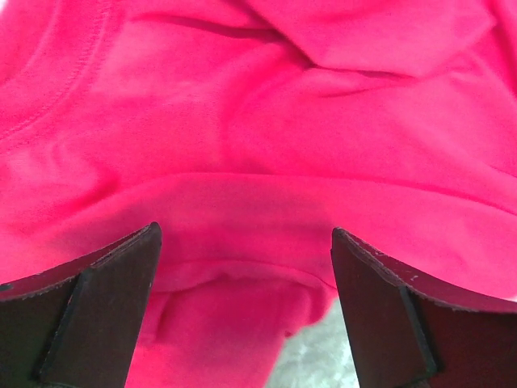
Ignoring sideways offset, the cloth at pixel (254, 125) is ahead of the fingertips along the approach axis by 2.3 inches.
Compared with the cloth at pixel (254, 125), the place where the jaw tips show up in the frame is lower.
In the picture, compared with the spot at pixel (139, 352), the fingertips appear higher.
